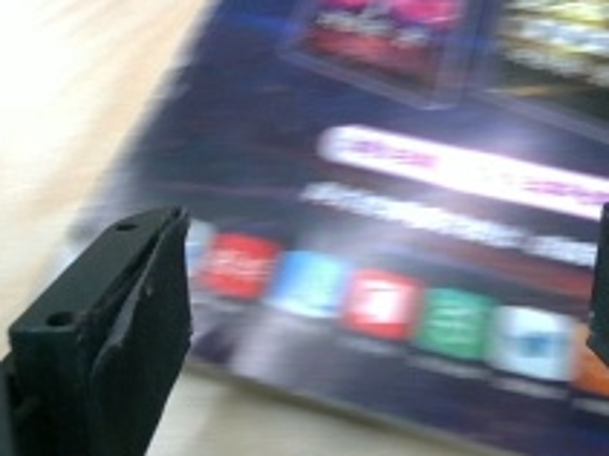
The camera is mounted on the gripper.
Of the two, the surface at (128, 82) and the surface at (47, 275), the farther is the surface at (128, 82).
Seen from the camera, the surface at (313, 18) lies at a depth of 170 mm.
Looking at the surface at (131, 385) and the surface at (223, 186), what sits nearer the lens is the surface at (131, 385).
